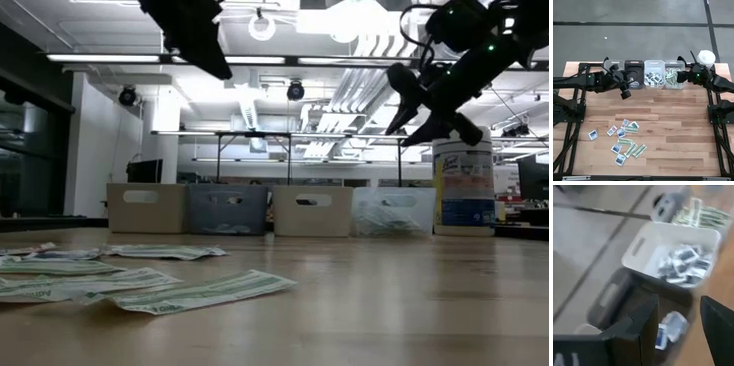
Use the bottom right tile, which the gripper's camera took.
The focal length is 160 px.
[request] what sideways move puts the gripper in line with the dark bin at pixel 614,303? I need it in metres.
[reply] Estimate: 0.138 metres left.
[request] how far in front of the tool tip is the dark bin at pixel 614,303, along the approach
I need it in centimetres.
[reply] Approximately 24.7 centimetres.
